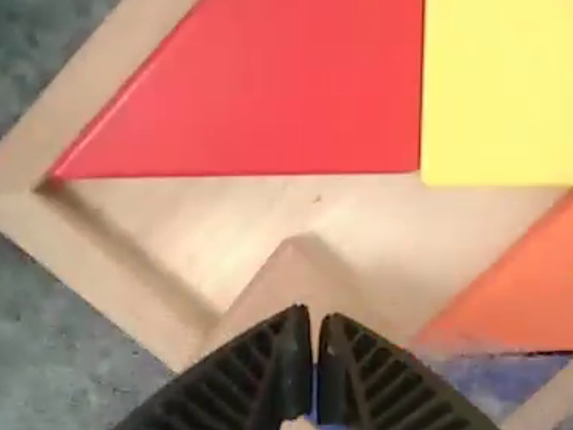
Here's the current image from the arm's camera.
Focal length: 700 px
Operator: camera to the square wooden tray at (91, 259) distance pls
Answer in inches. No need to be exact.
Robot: ~5 inches
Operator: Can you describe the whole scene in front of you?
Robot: I'm looking down at a pale wooden tray holding flat, brightly coloured pieces, with red and yellow ones at the top, an orange one at the right and a blue area near the bottom right. Part of the tray's base is uncovered, and my black ribbed gripper fingers reach in from the bottom over a plain wood-coloured piece. The tray rests on a mottled grey-green surface.
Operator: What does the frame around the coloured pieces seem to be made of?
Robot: Light-coloured wood
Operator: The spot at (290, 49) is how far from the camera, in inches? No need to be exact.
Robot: ~5 inches
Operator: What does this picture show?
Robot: It shows a close-up of a wooden tray puzzle with red, yellow and orange pieces and an uncovered area, with black gripper fingers at the bottom edge.
